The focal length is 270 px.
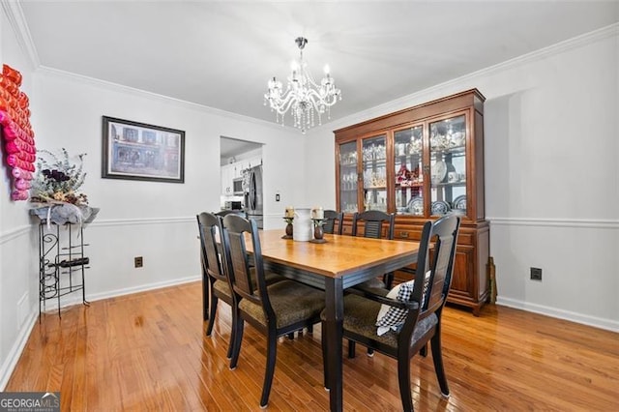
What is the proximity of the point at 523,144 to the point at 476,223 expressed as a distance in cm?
90

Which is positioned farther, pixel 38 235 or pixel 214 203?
pixel 214 203

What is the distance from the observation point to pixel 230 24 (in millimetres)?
2043

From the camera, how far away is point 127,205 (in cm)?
318

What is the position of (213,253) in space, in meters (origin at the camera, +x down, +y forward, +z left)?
(0.35, 1.98, 0.70)

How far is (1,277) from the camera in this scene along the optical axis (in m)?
1.66

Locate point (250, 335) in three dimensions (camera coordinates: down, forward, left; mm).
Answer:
(1035, 2180, 469)

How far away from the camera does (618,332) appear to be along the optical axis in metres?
2.13

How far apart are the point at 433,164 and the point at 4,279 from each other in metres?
3.56

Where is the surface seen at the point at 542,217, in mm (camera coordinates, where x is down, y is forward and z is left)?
(102, 2506, -2143)

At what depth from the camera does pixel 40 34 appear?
2143mm

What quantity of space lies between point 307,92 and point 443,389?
7.39 ft

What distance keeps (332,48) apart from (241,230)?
72.4 inches

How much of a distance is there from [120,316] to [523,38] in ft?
14.1

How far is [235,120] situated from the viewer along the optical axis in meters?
4.08

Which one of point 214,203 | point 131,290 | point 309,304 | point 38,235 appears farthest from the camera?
point 214,203

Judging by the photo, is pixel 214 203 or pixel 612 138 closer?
pixel 612 138

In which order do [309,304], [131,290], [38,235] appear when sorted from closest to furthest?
[309,304] → [38,235] → [131,290]

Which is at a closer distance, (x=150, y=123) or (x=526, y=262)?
(x=526, y=262)

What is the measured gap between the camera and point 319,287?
4.41 feet

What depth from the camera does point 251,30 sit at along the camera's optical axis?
2107 millimetres

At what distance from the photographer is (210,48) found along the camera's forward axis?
2.35 meters

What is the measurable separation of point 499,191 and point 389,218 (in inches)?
50.8
